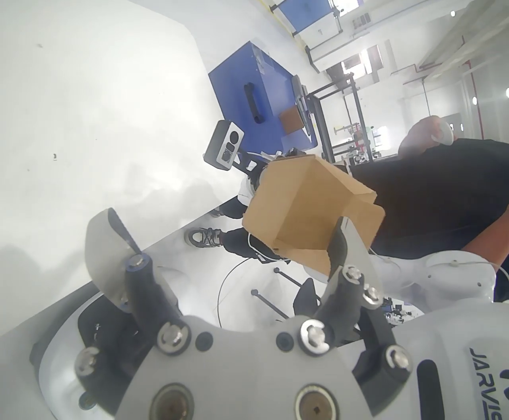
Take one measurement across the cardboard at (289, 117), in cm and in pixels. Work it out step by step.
Actual size: about 9.3 cm
Edge pixels: (286, 109), (295, 131)
Size in the image = sqrt((295 - 286)^2 + (131 - 109)^2) = 24 px
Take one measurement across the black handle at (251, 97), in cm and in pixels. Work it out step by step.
Actual size: about 14.3 cm
Edge pixels: (247, 83), (259, 123)
Size in the image = sqrt((259 - 247)^2 + (123 - 83)^2) = 42 px
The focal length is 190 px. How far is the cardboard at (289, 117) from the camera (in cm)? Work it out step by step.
Depth = focal length * actual size / size in the image = 190 * 9.3 / 24 = 73.6 cm
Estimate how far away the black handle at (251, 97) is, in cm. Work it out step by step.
Depth = focal length * actual size / size in the image = 190 * 14.3 / 42 = 64.7 cm
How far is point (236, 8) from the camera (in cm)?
248.0
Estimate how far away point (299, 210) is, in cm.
14.3
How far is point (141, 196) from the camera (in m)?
0.402
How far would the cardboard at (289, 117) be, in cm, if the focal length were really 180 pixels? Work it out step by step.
Depth = focal length * actual size / size in the image = 180 * 9.3 / 24 = 69.8 cm
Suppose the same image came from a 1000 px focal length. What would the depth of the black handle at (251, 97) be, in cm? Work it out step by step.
Depth = focal length * actual size / size in the image = 1000 * 14.3 / 42 = 340.5 cm
